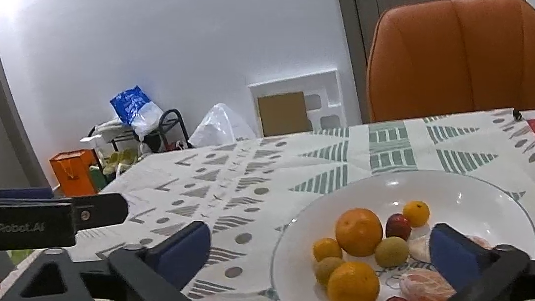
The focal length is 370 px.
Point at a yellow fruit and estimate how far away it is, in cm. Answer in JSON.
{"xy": [352, 287], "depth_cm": 24.6}
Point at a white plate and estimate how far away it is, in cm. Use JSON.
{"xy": [465, 203], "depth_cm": 31.2}
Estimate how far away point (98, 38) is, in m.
1.918
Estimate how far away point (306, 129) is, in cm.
186.5
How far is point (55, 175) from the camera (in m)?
2.369
